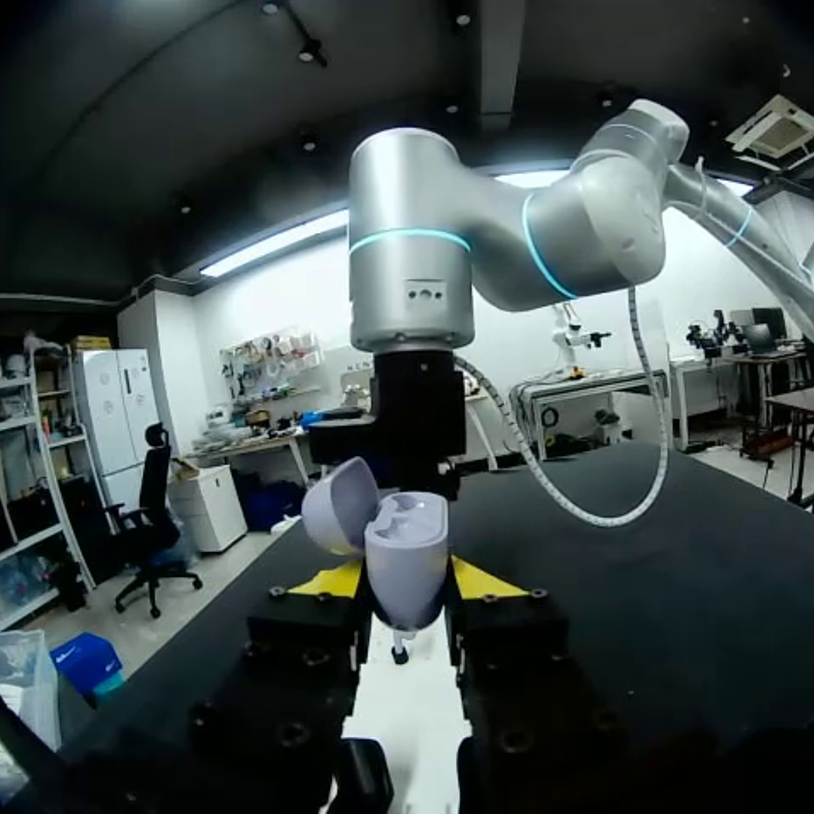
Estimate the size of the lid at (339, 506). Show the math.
Physical size ≈ 2.7 cm
Opposite edges: (339, 467), (339, 554)
Size in pixels = 554 - 467 = 87 px
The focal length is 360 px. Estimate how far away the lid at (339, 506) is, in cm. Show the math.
Depth = focal length · physical size / size in pixels = 360 · 2.7 / 87 = 11.2 cm
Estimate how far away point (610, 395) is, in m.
2.825
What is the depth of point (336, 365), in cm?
318.1
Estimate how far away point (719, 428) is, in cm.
250.4
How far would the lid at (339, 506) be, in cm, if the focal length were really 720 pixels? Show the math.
Depth = focal length · physical size / size in pixels = 720 · 2.7 / 87 = 22.3 cm
